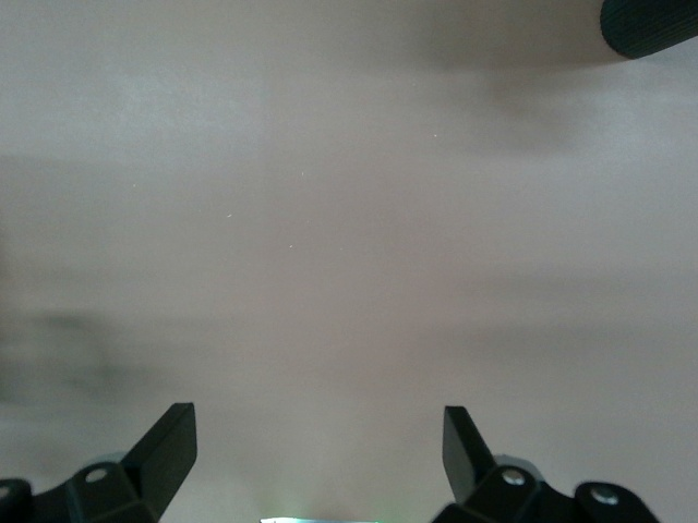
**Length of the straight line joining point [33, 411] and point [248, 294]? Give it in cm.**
about 38 centimetres

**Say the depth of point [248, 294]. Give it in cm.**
about 58 centimetres

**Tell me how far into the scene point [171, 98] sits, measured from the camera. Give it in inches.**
about 21 inches

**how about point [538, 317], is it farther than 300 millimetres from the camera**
yes

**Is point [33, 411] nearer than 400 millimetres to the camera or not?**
no

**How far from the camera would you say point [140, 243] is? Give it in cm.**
about 57 centimetres

